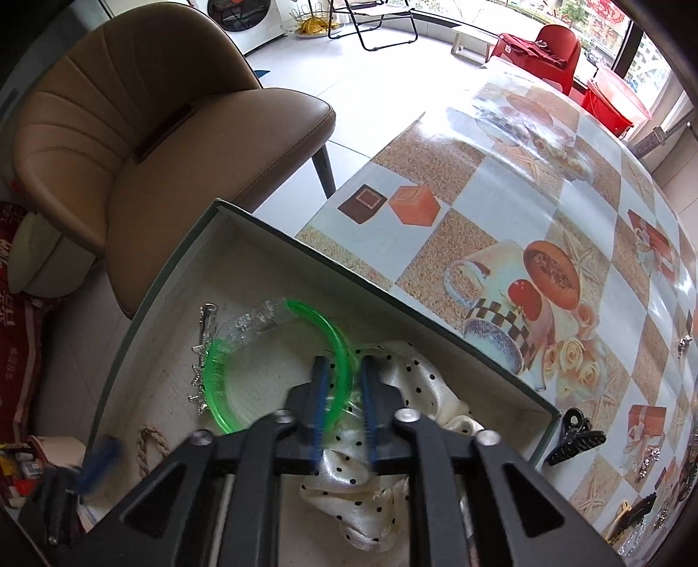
Operator: Find the depth of the spot at (529, 269).
Robot: 14 cm
Operator: If I'm looking through this camera, how far away is the spot at (419, 215)?
Robot: 15 cm
Operator: Distance of the spot at (125, 388) from the lens?
Robot: 13 cm
Operator: is the spot at (325, 523) more distant from the lens than the spot at (267, 73)
(yes/no)
Robot: No
Operator: depth of the spot at (327, 234)
Robot: 16 cm
Operator: Could you tell me how far apart the spot at (125, 388) and the spot at (529, 269) really are?
Robot: 27 cm
Operator: What depth does the camera see the spot at (443, 268) at?
Robot: 14 cm
